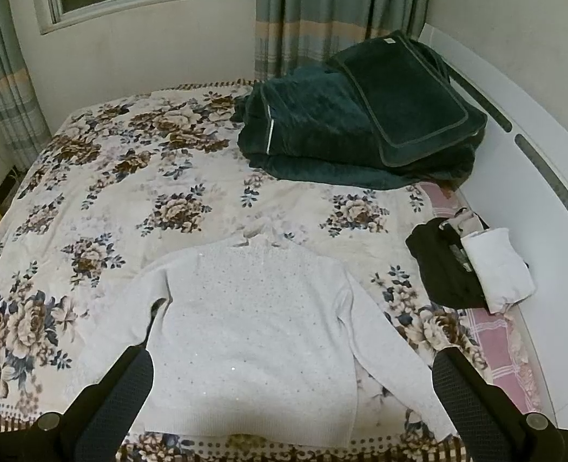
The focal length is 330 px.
- i need the depth for the spot at pixel (x=426, y=8)
a) 412 mm b) 2540 mm c) 756 mm d) 1385 mm
- d
- What's the depth to the spot at pixel (x=289, y=103)?
a) 336 mm b) 1112 mm c) 612 mm
- b
- Can you tell me which is farther away, the spot at pixel (x=207, y=185) or the spot at pixel (x=272, y=282)?
a) the spot at pixel (x=207, y=185) b) the spot at pixel (x=272, y=282)
- a
- distance from camera to the spot at pixel (x=415, y=114)?
a) 1016 mm b) 1905 mm
- a
- Depth estimate for the spot at pixel (x=511, y=40), please.
a) 1580 mm b) 836 mm
- b
